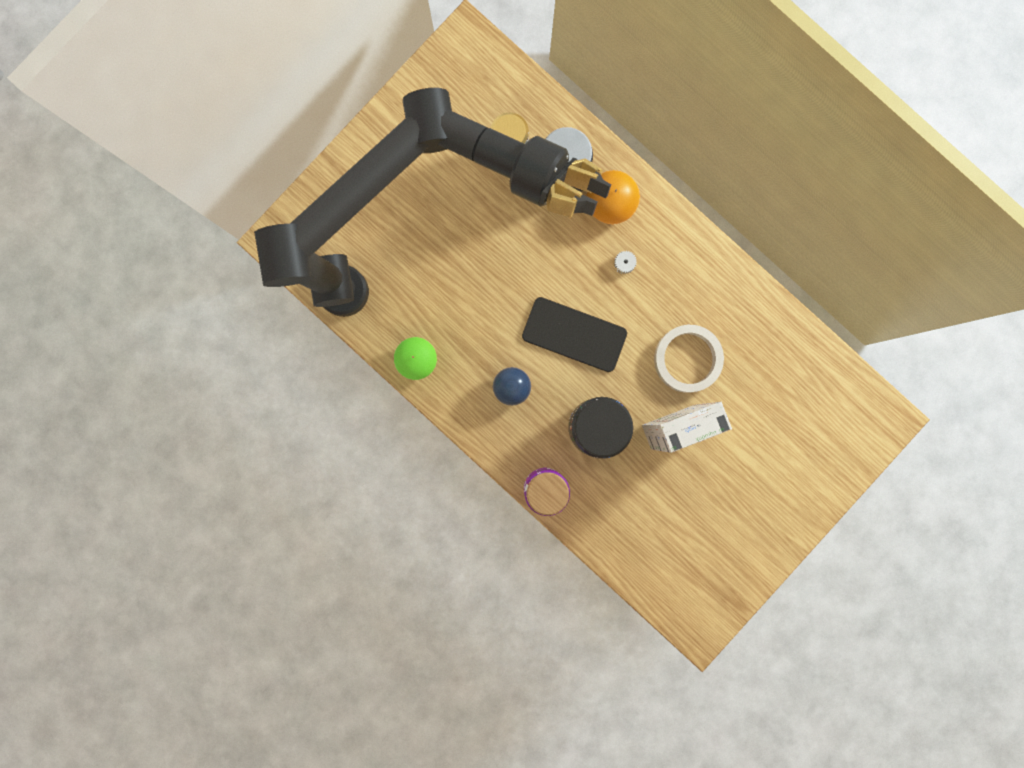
Input: Between the jar at column 601, row 427 and the box at column 686, row 427, what's the distance? Round it.
Output: 13 cm.
Input: I'd like the distance from the camera to the box at column 686, row 427. Round it.
Output: 130 cm.
Input: Identify whichever of the phone at column 574, row 334 and the surface at column 914, row 713 lies farther from the camera.
Output: The surface at column 914, row 713.
Input: Depth comparison between the jar at column 601, row 427 and the surface at column 471, row 129: which is farther?
Output: The jar at column 601, row 427.
Input: How far is the phone at column 574, row 334 to the surface at column 332, row 410? Round it.
Output: 91 cm.
Input: So is the surface at column 574, row 419 further from the camera than 70 cm, would you say?
Output: Yes.
